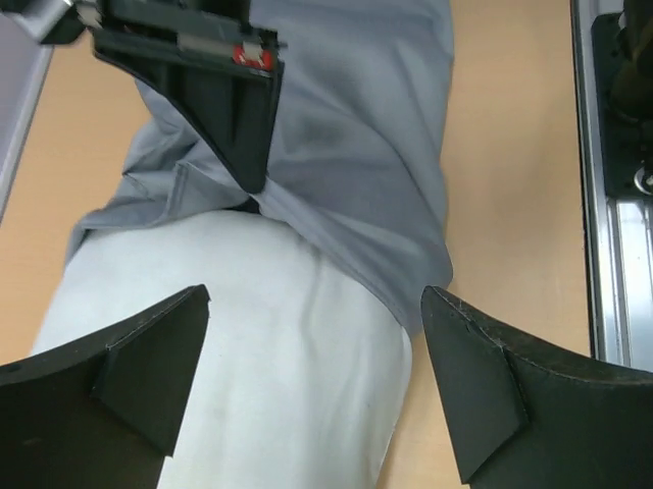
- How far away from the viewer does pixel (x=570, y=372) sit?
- That's 6.8 cm.
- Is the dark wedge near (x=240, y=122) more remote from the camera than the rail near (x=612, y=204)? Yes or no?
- no
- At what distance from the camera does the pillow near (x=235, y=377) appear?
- The depth is 27.1 cm.
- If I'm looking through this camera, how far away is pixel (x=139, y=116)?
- About 52.8 cm.
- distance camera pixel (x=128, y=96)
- Approximately 54.6 cm.
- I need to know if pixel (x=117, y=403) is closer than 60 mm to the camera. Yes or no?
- no
